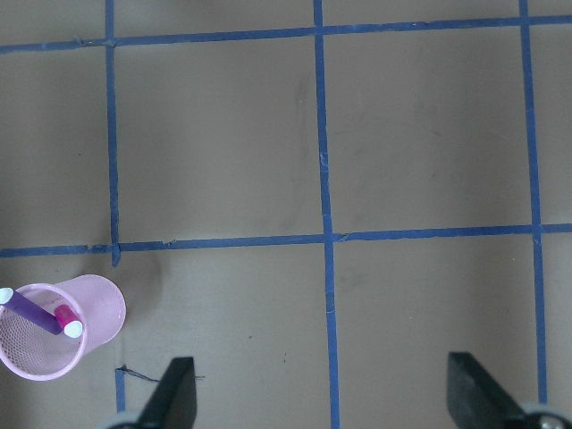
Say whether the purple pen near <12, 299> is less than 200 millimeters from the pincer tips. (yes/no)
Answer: No.
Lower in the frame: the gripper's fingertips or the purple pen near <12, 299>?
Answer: The gripper's fingertips.
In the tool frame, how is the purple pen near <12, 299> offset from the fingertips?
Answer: Left by 244 millimeters, then down by 35 millimeters, then forward by 185 millimeters.
